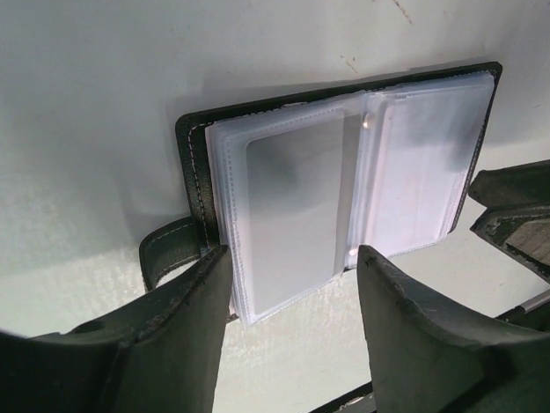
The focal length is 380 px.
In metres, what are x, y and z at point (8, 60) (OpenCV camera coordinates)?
(-0.069, -0.038, 0.102)

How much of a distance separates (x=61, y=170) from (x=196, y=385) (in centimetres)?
7.7

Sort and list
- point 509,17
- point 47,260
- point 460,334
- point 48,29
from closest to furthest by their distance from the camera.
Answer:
point 460,334 < point 48,29 < point 47,260 < point 509,17

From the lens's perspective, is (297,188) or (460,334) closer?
(460,334)

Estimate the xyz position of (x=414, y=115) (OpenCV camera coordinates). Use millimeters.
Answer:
(62, -40, 164)

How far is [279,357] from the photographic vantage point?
9.08 inches

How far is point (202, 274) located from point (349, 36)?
0.100m

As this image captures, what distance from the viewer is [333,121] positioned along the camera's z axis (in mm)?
148

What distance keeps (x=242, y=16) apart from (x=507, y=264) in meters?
0.309

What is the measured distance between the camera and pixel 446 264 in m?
0.265

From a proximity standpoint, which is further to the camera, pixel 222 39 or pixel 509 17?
pixel 509 17

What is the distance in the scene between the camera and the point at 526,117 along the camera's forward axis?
8.51 inches

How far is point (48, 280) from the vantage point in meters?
0.138

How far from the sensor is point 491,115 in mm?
201

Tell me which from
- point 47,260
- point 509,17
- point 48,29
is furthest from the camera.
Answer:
point 509,17

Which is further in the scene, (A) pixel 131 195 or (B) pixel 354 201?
(B) pixel 354 201

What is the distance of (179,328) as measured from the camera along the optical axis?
0.082 metres

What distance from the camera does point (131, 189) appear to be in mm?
134

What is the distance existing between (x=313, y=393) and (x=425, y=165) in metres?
0.189

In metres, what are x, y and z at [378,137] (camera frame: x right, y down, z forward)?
(0.045, -0.030, 0.162)

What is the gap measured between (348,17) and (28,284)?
0.148 meters

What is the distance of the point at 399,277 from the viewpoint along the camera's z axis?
0.344 ft

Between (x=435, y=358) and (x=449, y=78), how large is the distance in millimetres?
147
